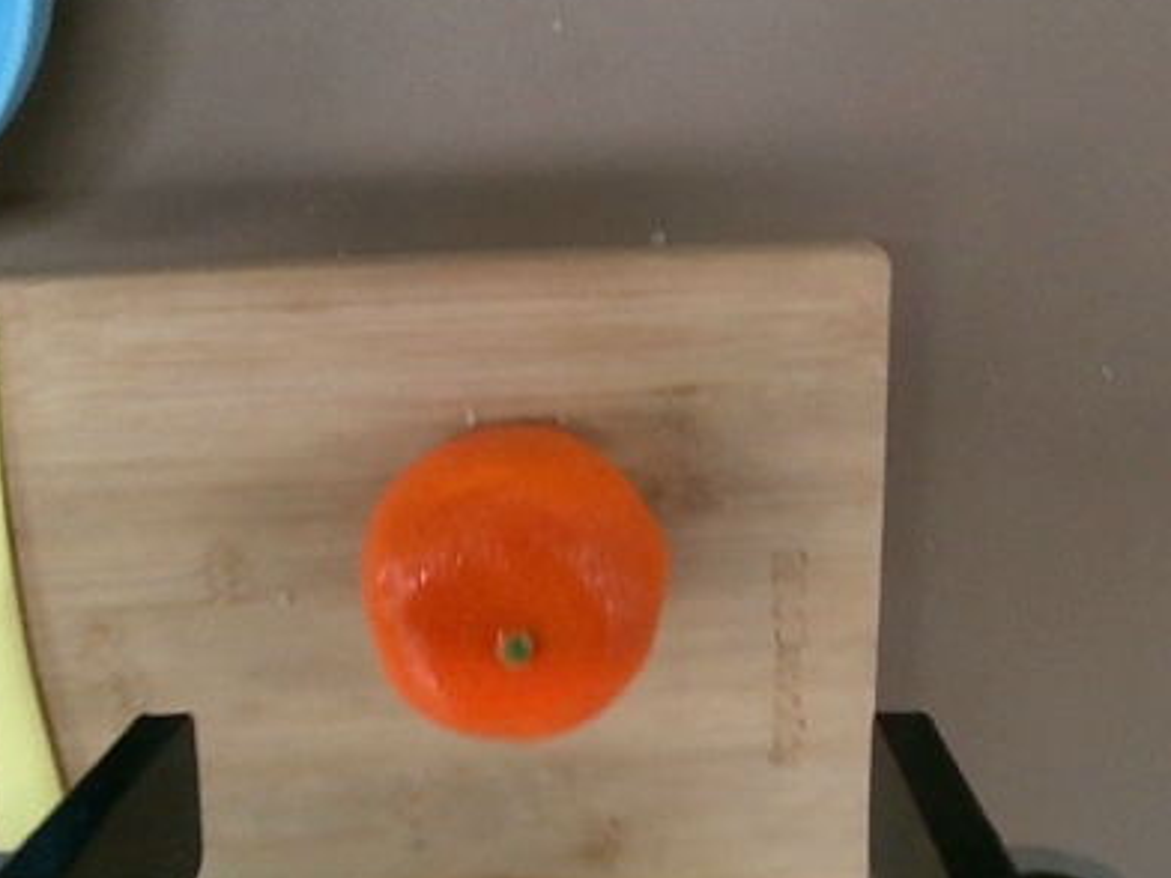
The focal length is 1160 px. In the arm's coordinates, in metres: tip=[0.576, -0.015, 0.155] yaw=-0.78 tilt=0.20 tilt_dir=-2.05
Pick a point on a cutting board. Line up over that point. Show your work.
Cutting board: pixel (751, 467)
Where the gripper would land: (536, 390)
Gap right in the image ≈ 0.056 m
Gap up in the image ≈ -0.024 m
Image right, in the arm's axes = (cos(yaw), sin(yaw)) = (cos(-0.78), sin(-0.78)) = (0.711, -0.703)
Image up, in the arm's axes = (-sin(yaw), cos(yaw)) = (0.703, 0.711)
Move = gap right × image right + gap up × image up = 0.056 × (0.711, -0.703) + (-0.024) × (0.703, 0.711) = (0.023, -0.056) m
Goal = tip + move = (0.576, -0.015) + (0.023, -0.056) = (0.599, -0.071) m
Length of the move = √(0.023² + (-0.056)²) = 0.061 m
Already lined up (within 0.02 m)? 0.061 ≥ 0.02, so no
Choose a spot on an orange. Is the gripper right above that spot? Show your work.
Orange: pixel (515, 580)
Where the gripper would land: (536, 390)
Gap right in the image ≈ -0.006 m
Gap up in the image ≈ -0.025 m
Image right, in the arm's axes = (cos(yaw), sin(yaw)) = (cos(-0.78), sin(-0.78)) = (0.711, -0.703)
Image up, in the arm's axes = (-sin(yaw), cos(yaw)) = (0.703, 0.711)
Move = gap right × image right + gap up × image up = -0.006 × (0.711, -0.703) + (-0.025) × (0.703, 0.711) = (-0.022, -0.014) m
Goal = tip + move = (0.576, -0.015) + (-0.022, -0.014) = (0.554, -0.029) m
Length of the move = √((-0.022)² + (-0.014)²) = 0.026 m
Lined up (within 0.02 m)? 0.026 ≥ 0.02, so no
